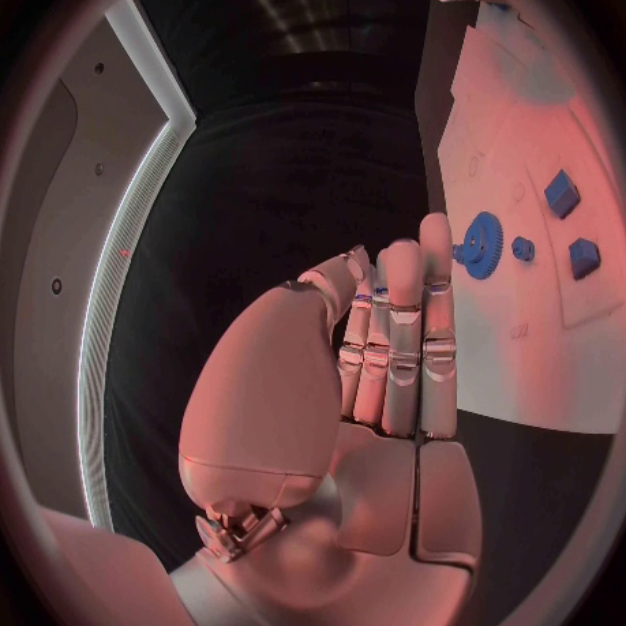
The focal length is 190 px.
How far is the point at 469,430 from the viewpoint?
140 mm

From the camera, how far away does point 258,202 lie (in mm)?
708

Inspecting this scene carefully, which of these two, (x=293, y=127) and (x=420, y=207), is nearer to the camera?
(x=420, y=207)

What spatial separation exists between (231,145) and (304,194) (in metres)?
0.601

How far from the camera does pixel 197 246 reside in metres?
0.729

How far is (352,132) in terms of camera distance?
2.315 ft

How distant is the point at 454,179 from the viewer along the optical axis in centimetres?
20.7

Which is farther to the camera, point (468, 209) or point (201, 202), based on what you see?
point (201, 202)

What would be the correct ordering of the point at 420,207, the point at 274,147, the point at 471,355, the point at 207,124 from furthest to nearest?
the point at 207,124 → the point at 274,147 → the point at 420,207 → the point at 471,355

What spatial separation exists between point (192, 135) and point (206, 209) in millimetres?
804

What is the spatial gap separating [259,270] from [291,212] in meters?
0.219

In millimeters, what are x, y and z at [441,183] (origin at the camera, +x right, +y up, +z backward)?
(235, 191, -260)

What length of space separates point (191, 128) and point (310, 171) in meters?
1.200

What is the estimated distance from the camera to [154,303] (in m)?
0.735

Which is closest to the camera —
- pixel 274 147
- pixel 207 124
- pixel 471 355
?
pixel 471 355

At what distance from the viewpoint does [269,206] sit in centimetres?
69.5

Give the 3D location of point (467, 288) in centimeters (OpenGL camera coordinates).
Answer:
(19.5, 2.5, -18.5)

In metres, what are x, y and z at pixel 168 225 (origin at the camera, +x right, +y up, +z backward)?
(-0.815, 0.392, -0.814)

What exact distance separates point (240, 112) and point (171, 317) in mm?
1099

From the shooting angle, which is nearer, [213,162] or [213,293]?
[213,293]

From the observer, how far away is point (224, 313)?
646 mm

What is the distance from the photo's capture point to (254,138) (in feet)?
2.633

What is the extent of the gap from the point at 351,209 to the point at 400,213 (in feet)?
0.608
